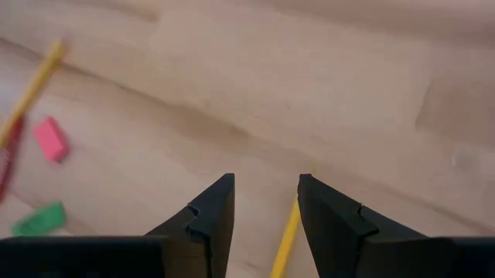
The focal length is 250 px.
teleop check: sideways distance from claw to the pink eraser (cm)? 19.6 centimetres to the left.
Is the yellow pencil less than 15 centimetres from where the fingers end? Yes.
Robot self-check: advance 8 centimetres in gripper direction; still short of the pink eraser? Yes.
